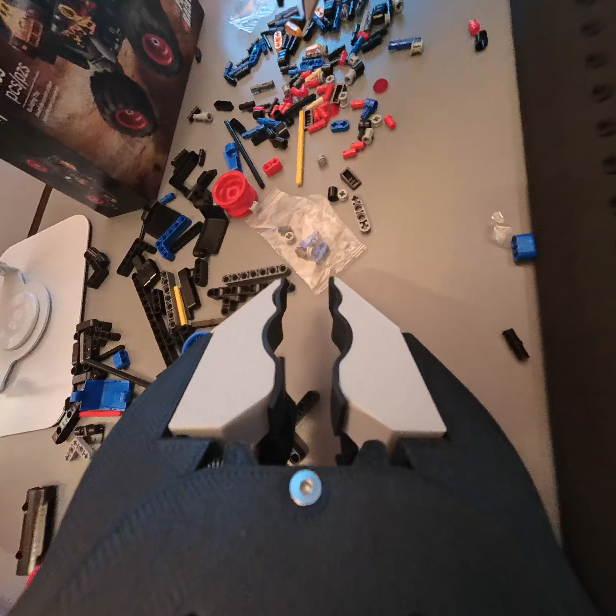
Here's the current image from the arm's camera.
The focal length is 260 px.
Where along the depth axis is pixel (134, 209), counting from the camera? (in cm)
27cm from the camera.
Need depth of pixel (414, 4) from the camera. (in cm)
Depth: 21cm.
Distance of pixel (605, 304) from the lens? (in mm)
Looks like 114mm.
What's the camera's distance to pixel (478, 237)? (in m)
0.15m, roughly.
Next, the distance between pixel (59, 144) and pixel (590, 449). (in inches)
14in or so.
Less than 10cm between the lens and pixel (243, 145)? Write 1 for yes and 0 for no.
0
